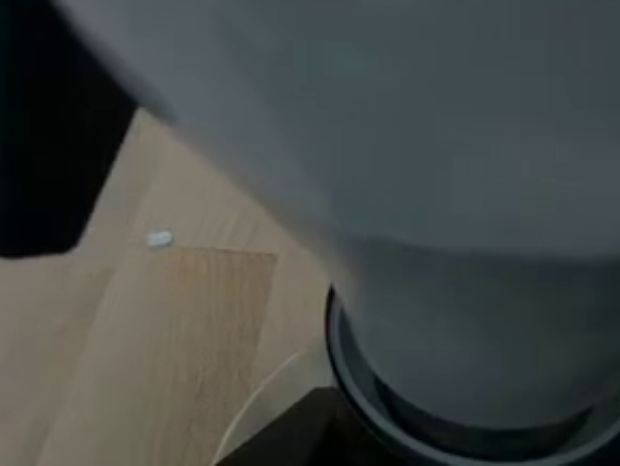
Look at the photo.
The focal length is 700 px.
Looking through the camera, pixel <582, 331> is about five centimetres away.
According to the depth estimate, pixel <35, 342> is eighteen centimetres from the camera.
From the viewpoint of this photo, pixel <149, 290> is nineteen centimetres away.
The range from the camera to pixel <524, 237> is four centimetres.
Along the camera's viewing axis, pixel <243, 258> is nineteen centimetres out.
